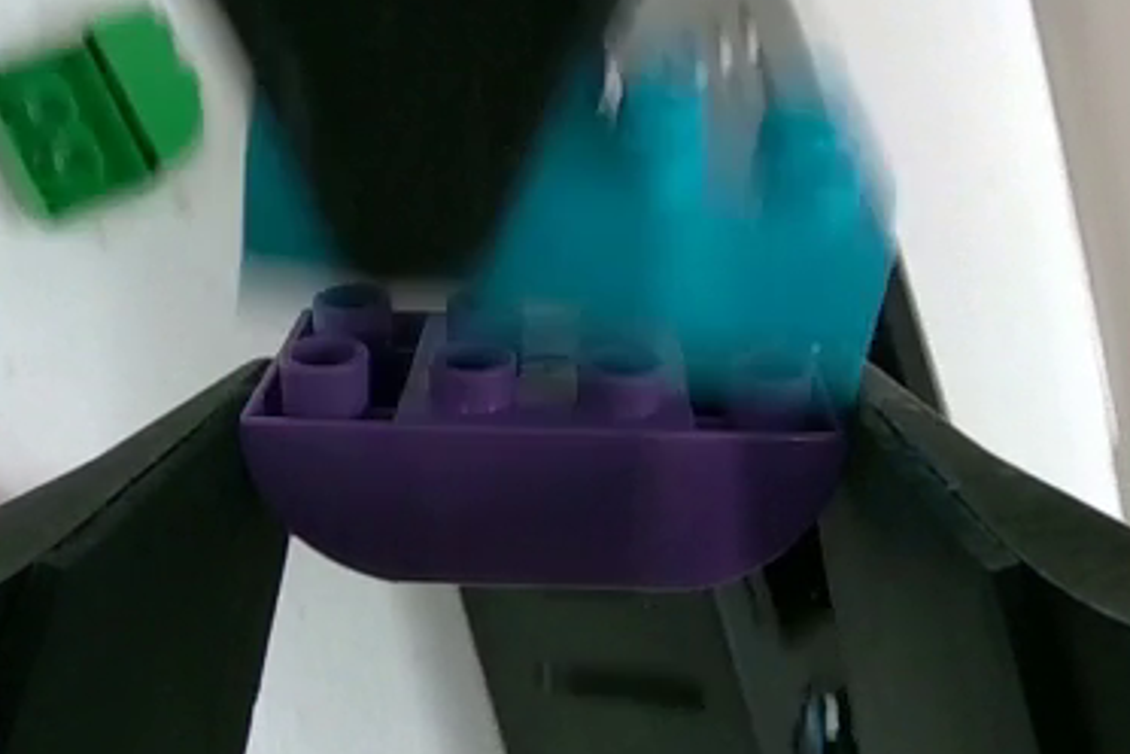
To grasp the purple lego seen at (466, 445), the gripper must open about 3cm.
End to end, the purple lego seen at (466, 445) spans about 6cm.
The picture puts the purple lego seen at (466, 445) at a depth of 13cm.
